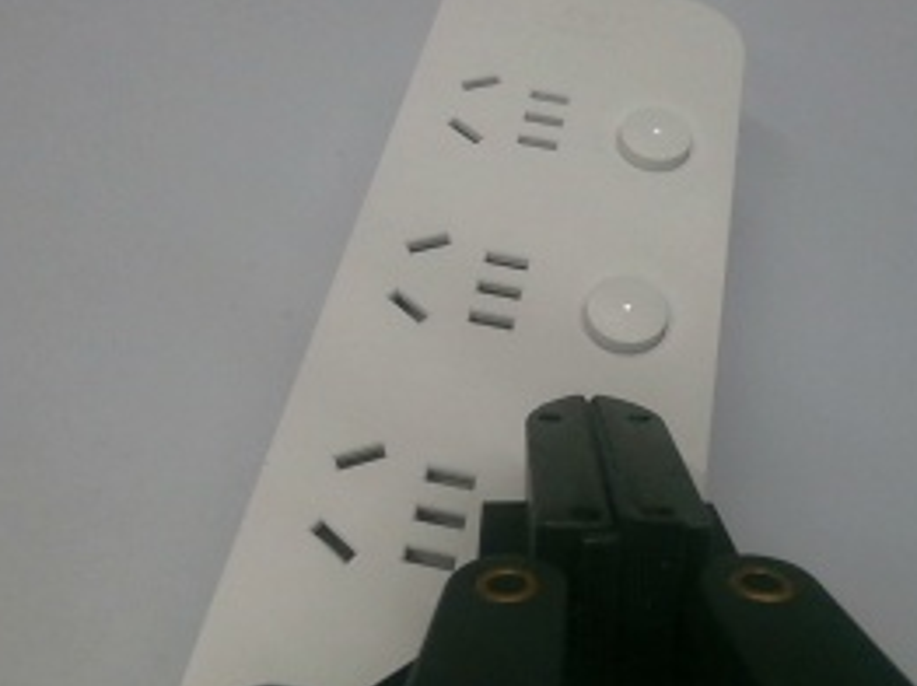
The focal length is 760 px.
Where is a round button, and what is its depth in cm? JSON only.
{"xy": [628, 313], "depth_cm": 12.8}
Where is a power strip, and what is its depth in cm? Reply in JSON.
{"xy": [526, 295], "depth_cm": 13.0}
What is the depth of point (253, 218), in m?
0.172
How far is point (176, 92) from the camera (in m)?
0.188
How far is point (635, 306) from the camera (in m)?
0.128
